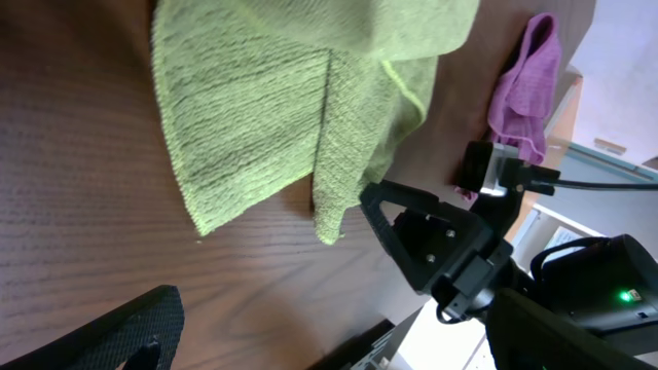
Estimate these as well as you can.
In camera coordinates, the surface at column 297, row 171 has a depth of 21.7 cm.
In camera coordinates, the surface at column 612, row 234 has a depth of 273.0 cm.
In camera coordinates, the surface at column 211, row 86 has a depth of 14.7 cm.
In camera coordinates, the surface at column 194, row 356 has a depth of 24.1 cm.
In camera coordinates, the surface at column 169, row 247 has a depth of 17.5 cm.
